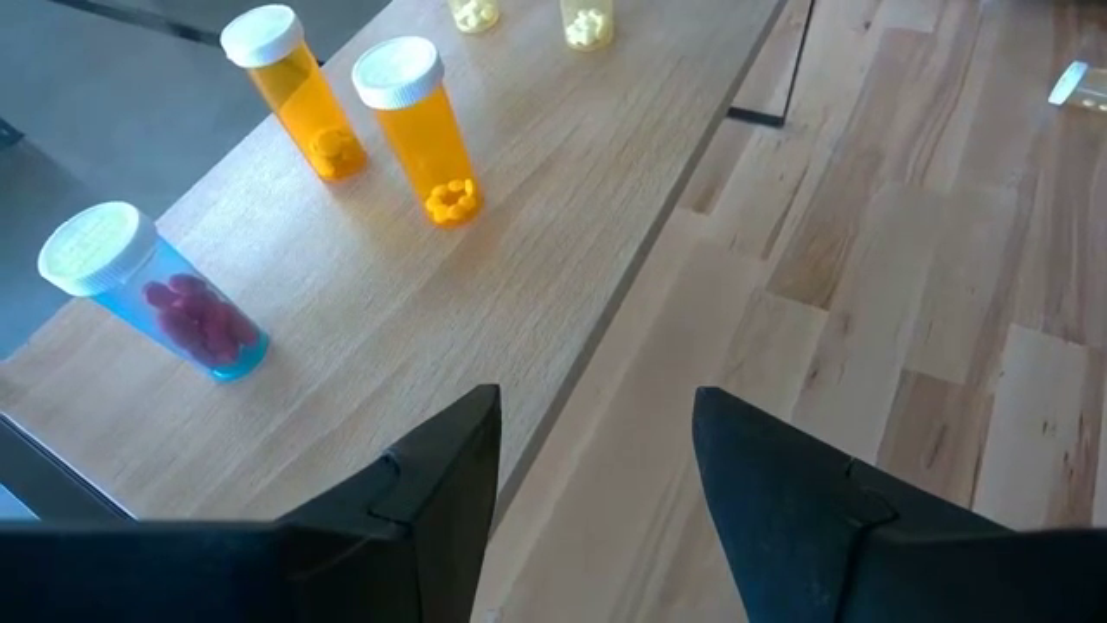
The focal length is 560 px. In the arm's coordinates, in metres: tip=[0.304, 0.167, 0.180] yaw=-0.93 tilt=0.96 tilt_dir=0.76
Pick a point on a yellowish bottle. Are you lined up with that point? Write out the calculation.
Yellowish bottle: pixel (267, 51)
Going straight down, the gripper lands at: (646, 583)
Offset right in the image ≈ -0.106 m
Offset up in the image ≈ 0.132 m
Image right, in the arm's axes = (cos(yaw), sin(yaw)) = (cos(-0.93), sin(-0.93)) = (0.598, -0.802)
Image up, in the arm's axes = (-sin(yaw), cos(yaw)) = (0.802, 0.598)
Move = offset right * image right + offset up * image up = -0.106 * (0.598, -0.802) + 0.132 * (0.802, 0.598) = (0.042, 0.164) m
Target = tip + move = (0.304, 0.167) + (0.042, 0.164) = (0.346, 0.331) m
Distance to move = sqrt(0.042^2 + 0.164^2) = 0.169 m
Lined up (within 0.02 m)? 0.169 >= 0.02, so no
